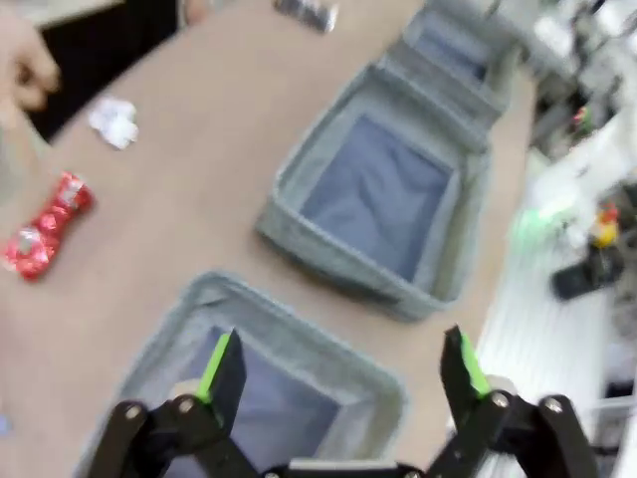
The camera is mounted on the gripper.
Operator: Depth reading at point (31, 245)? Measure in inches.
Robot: About 11.0 inches
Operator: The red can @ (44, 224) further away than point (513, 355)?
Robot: No
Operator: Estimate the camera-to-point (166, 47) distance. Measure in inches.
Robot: About 17.9 inches
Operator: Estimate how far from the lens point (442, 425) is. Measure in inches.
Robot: About 14.6 inches
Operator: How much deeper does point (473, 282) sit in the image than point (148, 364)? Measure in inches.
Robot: About 7.0 inches
